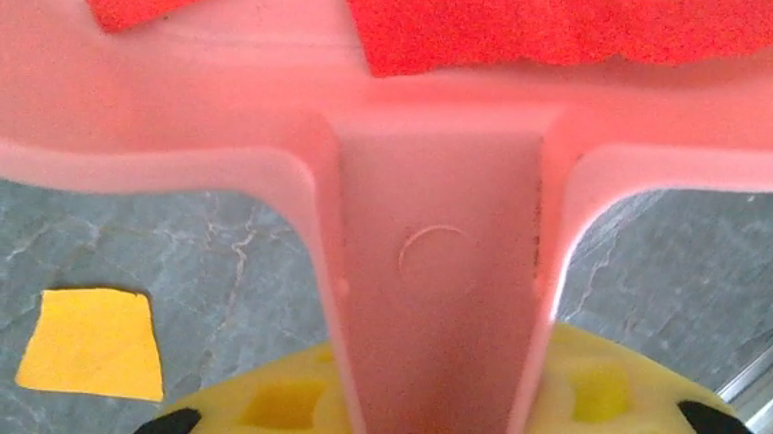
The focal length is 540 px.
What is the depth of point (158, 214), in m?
0.259
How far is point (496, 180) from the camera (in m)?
0.060
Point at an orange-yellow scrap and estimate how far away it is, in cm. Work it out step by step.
Pixel: (89, 344)
Opposite edges: (31, 335), (157, 347)
Span in the image = √((157 - 31)² + (347 - 335)²) = 127 px
True span ≈ 5.7 cm
Distance = focal length · true span / span in the image = 540 · 5.7 / 127 = 24.2 cm
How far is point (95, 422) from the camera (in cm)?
26.3
